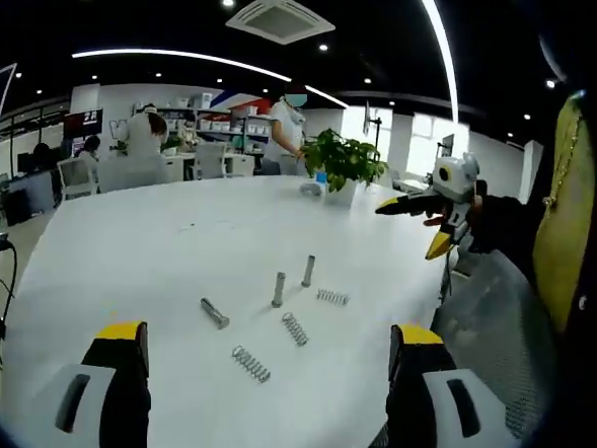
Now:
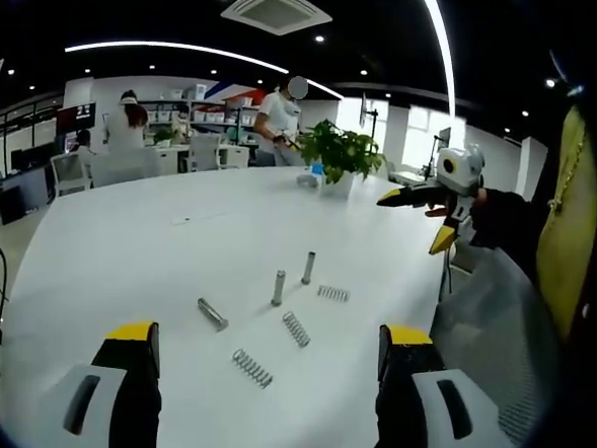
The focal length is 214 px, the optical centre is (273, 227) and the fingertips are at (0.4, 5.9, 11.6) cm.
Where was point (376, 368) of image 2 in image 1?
[387, 367]
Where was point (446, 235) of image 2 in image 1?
[442, 241]
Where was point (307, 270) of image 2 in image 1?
[307, 273]
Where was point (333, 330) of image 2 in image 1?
[332, 331]
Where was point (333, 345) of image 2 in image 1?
[332, 345]
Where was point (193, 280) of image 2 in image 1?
[195, 281]
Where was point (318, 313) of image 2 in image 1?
[317, 315]
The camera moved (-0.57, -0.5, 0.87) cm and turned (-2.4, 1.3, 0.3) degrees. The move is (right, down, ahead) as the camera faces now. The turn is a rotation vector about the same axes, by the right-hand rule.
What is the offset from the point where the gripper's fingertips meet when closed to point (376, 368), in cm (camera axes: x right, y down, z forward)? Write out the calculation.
Same point in image 1: (387, 367)
Lens distortion: too large to triangulate
Depth by eye ≈ 20.3 cm
Right of the camera ≈ 12.9 cm
Down from the camera ≈ 17.7 cm
Offset = (right, down, depth) − fingertips = (12.9, 17.7, 20.3) − (0.4, 5.9, 11.6) = (12.5, 11.8, 8.7) cm
Is that point where the fingertips would close? no
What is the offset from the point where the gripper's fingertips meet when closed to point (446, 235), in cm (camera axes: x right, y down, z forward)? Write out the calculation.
Same point in image 1: (442, 241)
Lens distortion: noticeable, but triangulation still works here
With the camera's turn undone = (442, 241) rotated by (2.4, -1.3, -0.3) degrees = (434, 231)
Shift in x = 434 − 446 = -12 px
Pixels from centre = 434 − 273 = 161 px
Depth = (focal length × move right − pixels from centre × move ahead) / shift = (214 × (-0.57) − 161 × 0.87) / (-12) = (-121.98 − 140.07) / (-12) = -262.05 / (-12) = 21.8 cm
Right of the camera ≈ 23.2 cm
Down from the camera ≈ 1.1 cm
Offset = (right, down, depth) − fingertips = (23.2, 1.1, 21.8) − (0.4, 5.9, 11.6) = (22.8, -4.8, 10.2) cm
Is that point where the fingertips would close? no
